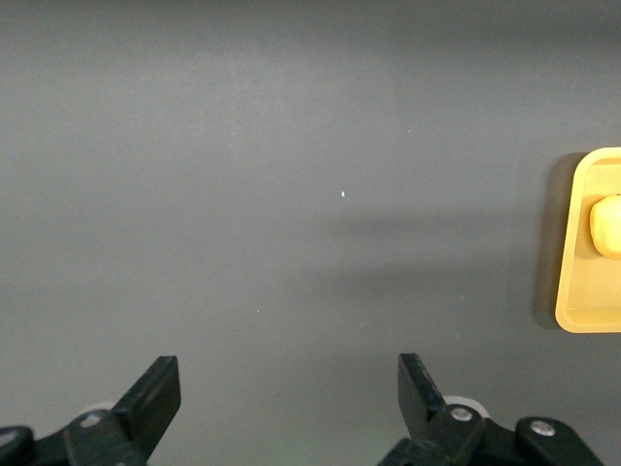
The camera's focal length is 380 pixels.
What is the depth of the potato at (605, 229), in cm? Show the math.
Real span ≈ 8.1 cm
Edges: (605, 197), (605, 257)
Span in the image = 257 - 197 = 60 px
Depth = focal length · real span / span in the image = 380 · 8.1 / 60 = 51.3 cm
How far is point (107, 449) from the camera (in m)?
0.088
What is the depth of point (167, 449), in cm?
64.2
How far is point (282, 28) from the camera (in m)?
0.477
